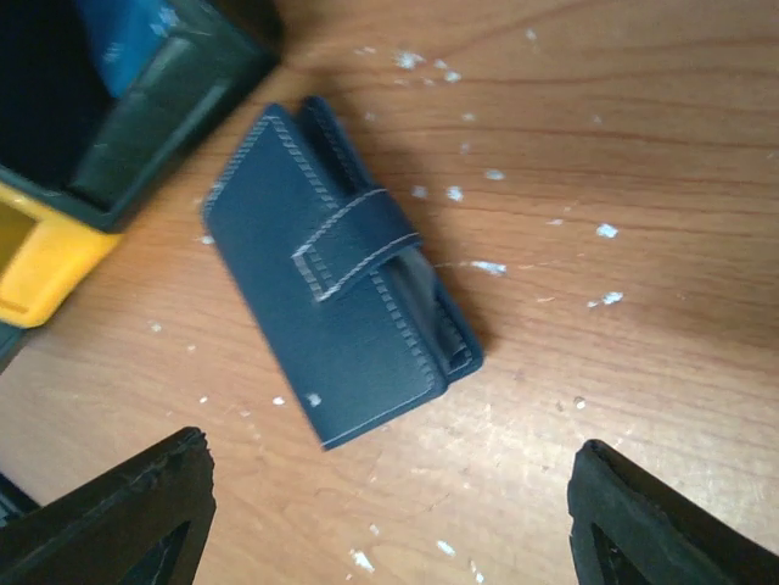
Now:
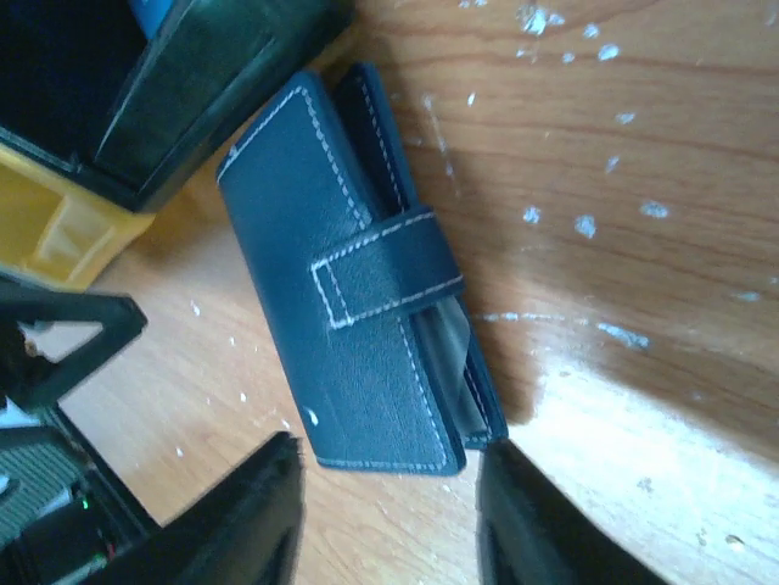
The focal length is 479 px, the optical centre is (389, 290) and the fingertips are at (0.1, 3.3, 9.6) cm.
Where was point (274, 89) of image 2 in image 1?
[222, 117]
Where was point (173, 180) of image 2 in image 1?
[141, 199]
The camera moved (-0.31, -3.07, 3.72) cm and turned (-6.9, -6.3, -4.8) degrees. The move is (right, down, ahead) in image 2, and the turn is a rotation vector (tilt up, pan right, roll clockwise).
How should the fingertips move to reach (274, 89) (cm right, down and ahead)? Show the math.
In image 1: (222, 117)
Lens distortion: small
Without the rotation = (222, 117) rotated by (6.9, 6.3, 4.8) degrees = (289, 43)
Shift in y = 43 − 89 = -46 px
Pixels from centre = 43 − 290 = -247 px
Depth = (focal length × move down − pixels from centre × move ahead) ÷ shift = (479 × (-3.07) − (-247) × 3.72) ÷ (-46) = (-1470.53 − (-918.84)) ÷ (-46) = -551.69 ÷ (-46) = 12.0 cm
Right of the camera = (x − centre x) × depth ÷ focal length = (274 − 389) × 12.0 ÷ 479 = -2.9 cm
Down from the camera = (y − centre y) × depth ÷ focal length = (89 − 290) × 12.0 ÷ 479 = -5.0 cm
From the fingertips = (right, down, depth) − fingertips = (-2.9, -5.0, 12.0) − (0.1, 3.3, 9.6) = (-3.0, -8.3, 2.4) cm
Between the fingers? no
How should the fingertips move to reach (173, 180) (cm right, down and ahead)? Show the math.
In image 1: (141, 199)
Lens distortion: small
Without the rotation = (141, 199) rotated by (6.9, 6.3, 4.8) degrees = (208, 125)
Shift in y = 125 − 180 = -55 px
Pixels from centre = 125 − 290 = -165 px
Depth = (focal length × move down − pixels from centre × move ahead) ÷ shift = (479 × (-3.07) − (-165) × 3.72) ÷ (-55) = (-1470.53 − (-613.8)) ÷ (-55) = -856.73 ÷ (-55) = 15.6 cm
Right of the camera = (x − centre x) × depth ÷ focal length = (173 − 389) × 15.6 ÷ 479 = -7.0 cm
Down from the camera = (y − centre y) × depth ÷ focal length = (180 − 290) × 15.6 ÷ 479 = -3.6 cm
From the fingertips = (right, down, depth) − fingertips = (-7.0, -3.6, 15.6) − (0.1, 3.3, 9.6) = (-7.1, -6.9, 6.0) cm
Between the fingers? no
